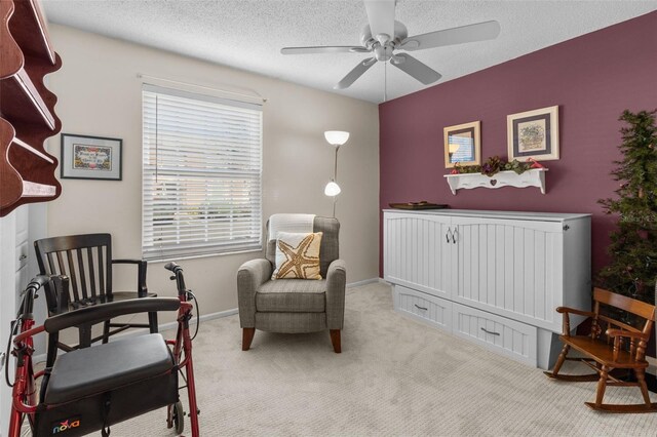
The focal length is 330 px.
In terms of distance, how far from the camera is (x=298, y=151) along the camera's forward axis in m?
3.88

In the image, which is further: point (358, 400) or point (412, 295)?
point (412, 295)

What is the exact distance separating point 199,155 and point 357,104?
7.29 ft

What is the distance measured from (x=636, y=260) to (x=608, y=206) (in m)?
0.42

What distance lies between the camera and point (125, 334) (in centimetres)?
284

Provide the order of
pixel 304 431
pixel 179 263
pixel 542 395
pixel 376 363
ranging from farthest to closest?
pixel 179 263 → pixel 376 363 → pixel 542 395 → pixel 304 431

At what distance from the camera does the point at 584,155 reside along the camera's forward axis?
106 inches

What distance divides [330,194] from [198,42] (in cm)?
193

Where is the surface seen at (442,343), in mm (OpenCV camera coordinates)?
(962, 1049, 2777)

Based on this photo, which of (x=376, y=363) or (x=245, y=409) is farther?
(x=376, y=363)

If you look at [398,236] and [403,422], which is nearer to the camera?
[403,422]

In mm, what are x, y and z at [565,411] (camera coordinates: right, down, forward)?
(1340, 1096, 1871)

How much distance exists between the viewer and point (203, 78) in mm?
3186

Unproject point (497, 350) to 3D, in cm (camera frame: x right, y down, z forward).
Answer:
(134, 105, 262)

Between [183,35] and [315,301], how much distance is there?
2.39 meters

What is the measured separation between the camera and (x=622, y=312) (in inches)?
87.0

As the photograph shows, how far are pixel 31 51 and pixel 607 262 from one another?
12.2 ft

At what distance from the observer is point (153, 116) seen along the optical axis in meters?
2.93

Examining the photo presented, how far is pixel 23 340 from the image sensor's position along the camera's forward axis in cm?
106

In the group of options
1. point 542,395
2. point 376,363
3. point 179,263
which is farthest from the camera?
point 179,263

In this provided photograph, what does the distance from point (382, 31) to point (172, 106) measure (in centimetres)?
211

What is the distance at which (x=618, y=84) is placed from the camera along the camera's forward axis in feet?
8.19

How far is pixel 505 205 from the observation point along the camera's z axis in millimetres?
3242
